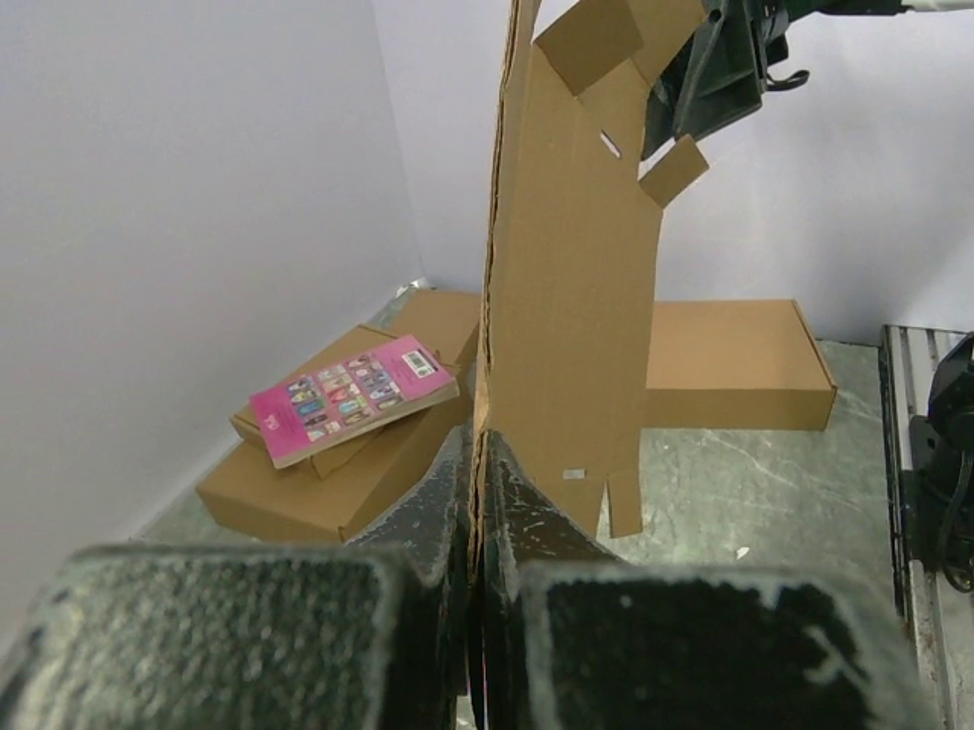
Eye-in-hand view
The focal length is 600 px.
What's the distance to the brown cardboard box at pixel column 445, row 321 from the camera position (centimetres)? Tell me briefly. Roughly 86.2 cm from the viewpoint.
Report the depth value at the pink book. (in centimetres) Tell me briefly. I'd estimate 61.1 cm.
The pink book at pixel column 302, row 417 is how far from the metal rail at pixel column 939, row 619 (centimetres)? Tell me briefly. Around 58.6 cm, point to point.
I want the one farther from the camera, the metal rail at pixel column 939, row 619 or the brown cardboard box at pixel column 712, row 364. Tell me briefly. The more distant is the brown cardboard box.
